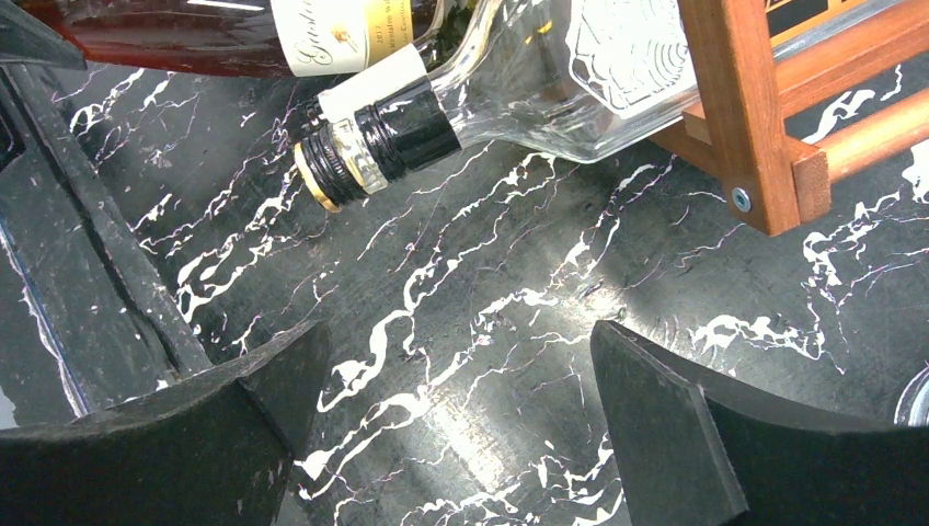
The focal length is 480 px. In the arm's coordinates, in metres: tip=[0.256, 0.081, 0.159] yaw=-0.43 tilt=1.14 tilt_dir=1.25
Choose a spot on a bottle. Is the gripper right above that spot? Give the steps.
Bottle: pixel (565, 79)
Where the gripper would land: (512, 358)
Error right in the picture ≈ 0.037 m
Error up in the picture ≈ 0.073 m
Picture right, in the arm's axes = (cos(yaw), sin(yaw)) = (cos(-0.43), sin(-0.43)) = (0.909, -0.417)
Picture up, in the arm's axes = (-sin(yaw), cos(yaw)) = (0.417, 0.909)
Move = error right · picture right + error up · picture up = 0.037 · (0.909, -0.417) + 0.073 · (0.417, 0.909) = (0.064, 0.051) m
New position = tip + move = (0.256, 0.081) + (0.064, 0.051) = (0.320, 0.132) m
Distance to move = √(0.064² + 0.051²) = 0.082 m
Lined up (within 0.02 m)? 0.082 ≥ 0.02, so no
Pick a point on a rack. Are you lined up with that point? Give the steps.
Rack: pixel (776, 172)
Where the gripper would land: (512, 358)
Error right in the picture ≈ 0.088 m
Error up in the picture ≈ 0.035 m
Picture right, in the arm's axes = (cos(yaw), sin(yaw)) = (cos(-0.43), sin(-0.43)) = (0.909, -0.417)
Picture up, in the arm's axes = (-sin(yaw), cos(yaw)) = (0.417, 0.909)
Move = error right · picture right + error up · picture up = 0.088 · (0.909, -0.417) + 0.035 · (0.417, 0.909) = (0.095, -0.005) m
New position = tip + move = (0.256, 0.081) + (0.095, -0.005) = (0.351, 0.076) m
Distance to move = √(0.095² + (-0.005)²) = 0.095 m
Lined up (within 0.02 m)? 0.095 ≥ 0.02, so no
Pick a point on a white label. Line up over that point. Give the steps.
White label: pixel (627, 41)
Where the gripper would land: (512, 358)
Error right in the picture ≈ 0.056 m
Error up in the picture ≈ 0.080 m
Picture right, in the arm's axes = (cos(yaw), sin(yaw)) = (cos(-0.43), sin(-0.43)) = (0.909, -0.417)
Picture up, in the arm's axes = (-sin(yaw), cos(yaw)) = (0.417, 0.909)
Move = error right · picture right + error up · picture up = 0.056 · (0.909, -0.417) + 0.080 · (0.417, 0.909) = (0.084, 0.049) m
New position = tip + move = (0.256, 0.081) + (0.084, 0.049) = (0.340, 0.130) m
Distance to move = √(0.084² + 0.049²) = 0.097 m
Lined up already (within 0.02 m)? 0.097 ≥ 0.02, so no
